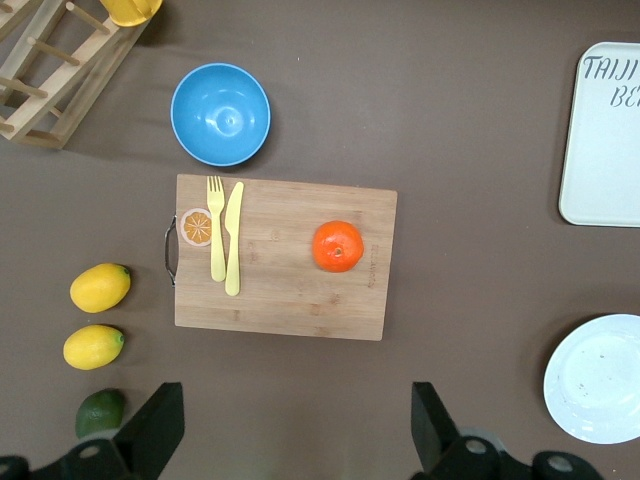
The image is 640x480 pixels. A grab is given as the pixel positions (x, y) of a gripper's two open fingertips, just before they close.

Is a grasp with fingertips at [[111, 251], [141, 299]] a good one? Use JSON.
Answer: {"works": false, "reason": "slips"}

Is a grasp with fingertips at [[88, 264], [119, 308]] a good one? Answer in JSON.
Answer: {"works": true}

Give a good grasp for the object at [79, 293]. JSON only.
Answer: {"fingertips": [[90, 261], [119, 310]]}

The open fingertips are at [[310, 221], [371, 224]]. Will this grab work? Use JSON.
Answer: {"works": false, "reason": "slips"}

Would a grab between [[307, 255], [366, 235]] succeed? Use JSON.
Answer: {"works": true}

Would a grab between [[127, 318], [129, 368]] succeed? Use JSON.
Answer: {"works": false, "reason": "slips"}

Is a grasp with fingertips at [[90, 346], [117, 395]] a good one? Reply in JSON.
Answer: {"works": false, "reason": "finger_hits_object"}

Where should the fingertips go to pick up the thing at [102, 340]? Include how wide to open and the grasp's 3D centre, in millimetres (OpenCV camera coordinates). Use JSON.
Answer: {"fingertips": [[79, 322], [116, 365]], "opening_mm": 88, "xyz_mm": [-351, 156, 599]}

